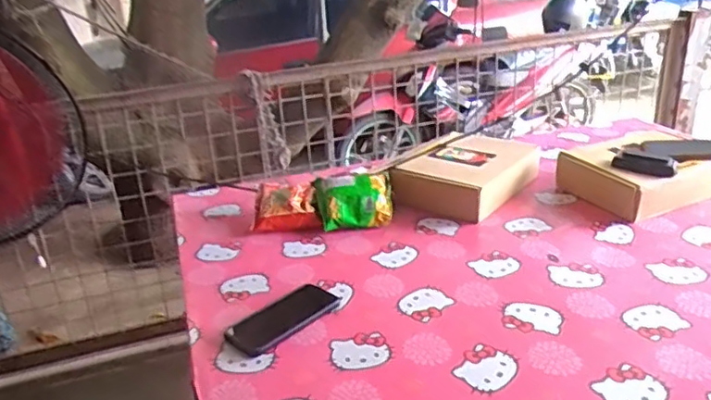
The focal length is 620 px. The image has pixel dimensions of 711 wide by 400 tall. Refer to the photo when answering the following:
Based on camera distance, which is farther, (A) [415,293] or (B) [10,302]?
(B) [10,302]

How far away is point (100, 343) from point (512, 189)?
103.3 cm

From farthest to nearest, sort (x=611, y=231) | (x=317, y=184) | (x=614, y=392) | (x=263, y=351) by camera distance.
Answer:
(x=317, y=184) → (x=611, y=231) → (x=263, y=351) → (x=614, y=392)

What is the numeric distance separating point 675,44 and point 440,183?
0.949 m

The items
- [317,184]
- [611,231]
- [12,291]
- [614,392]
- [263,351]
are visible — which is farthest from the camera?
[12,291]

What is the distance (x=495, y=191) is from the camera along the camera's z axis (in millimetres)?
1164

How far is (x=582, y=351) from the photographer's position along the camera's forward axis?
0.797 m

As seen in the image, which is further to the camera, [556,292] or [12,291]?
[12,291]

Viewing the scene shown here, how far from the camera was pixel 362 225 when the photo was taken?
3.782ft

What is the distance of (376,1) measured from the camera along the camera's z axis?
7.944 ft

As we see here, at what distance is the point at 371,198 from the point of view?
3.835 feet

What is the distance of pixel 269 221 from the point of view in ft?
3.790

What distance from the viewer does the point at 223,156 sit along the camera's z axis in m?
1.423

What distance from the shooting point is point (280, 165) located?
1446 millimetres

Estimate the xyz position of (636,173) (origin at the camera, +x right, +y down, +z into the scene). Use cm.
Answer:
(51.4, -4.8, 113.3)

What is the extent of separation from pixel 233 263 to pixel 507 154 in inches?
23.13

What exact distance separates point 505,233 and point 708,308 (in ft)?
1.126

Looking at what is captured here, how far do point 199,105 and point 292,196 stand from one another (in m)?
0.401

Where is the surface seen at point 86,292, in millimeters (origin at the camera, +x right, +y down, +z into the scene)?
(-667, 228, 1536)

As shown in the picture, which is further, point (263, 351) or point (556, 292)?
point (556, 292)

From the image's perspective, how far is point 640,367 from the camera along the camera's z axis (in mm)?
767

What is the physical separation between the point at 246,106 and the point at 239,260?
1.389 feet

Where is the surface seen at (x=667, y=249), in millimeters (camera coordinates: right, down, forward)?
(517, 82, 1026)
